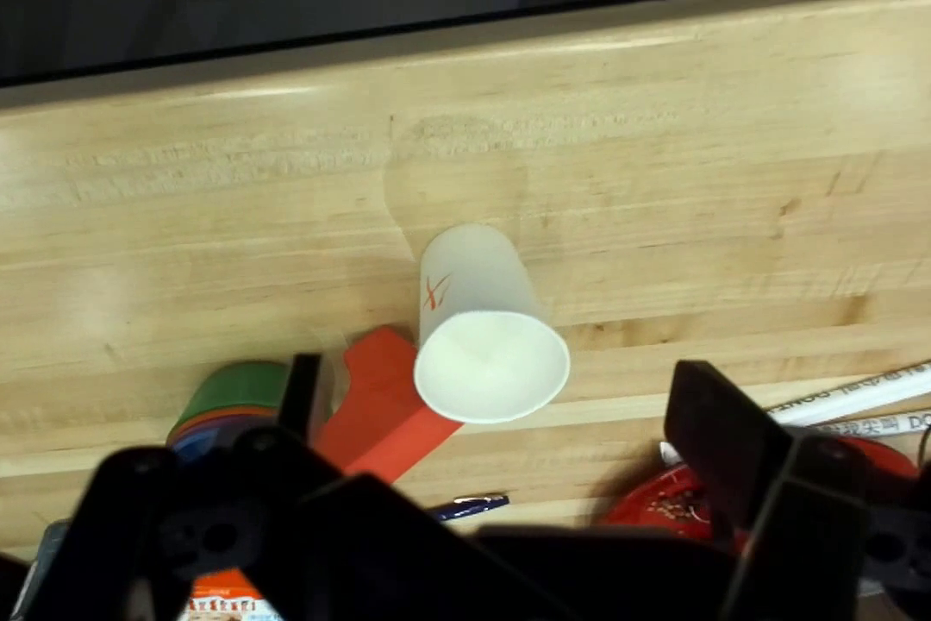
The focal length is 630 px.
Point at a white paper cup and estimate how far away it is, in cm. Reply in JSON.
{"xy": [491, 367], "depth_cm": 33.9}
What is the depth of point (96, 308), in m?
0.390
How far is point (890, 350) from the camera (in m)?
0.443
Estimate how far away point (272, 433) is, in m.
0.114
